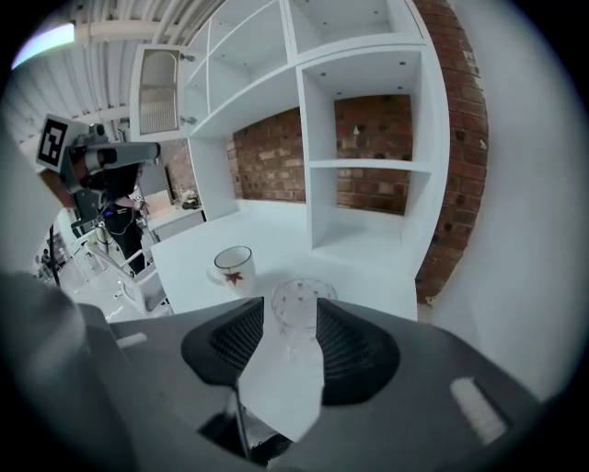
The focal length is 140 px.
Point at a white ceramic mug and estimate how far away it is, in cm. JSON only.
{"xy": [234, 271], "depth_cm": 24.0}
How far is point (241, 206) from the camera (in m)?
0.918
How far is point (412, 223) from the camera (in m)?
0.298
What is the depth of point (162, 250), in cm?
50.9
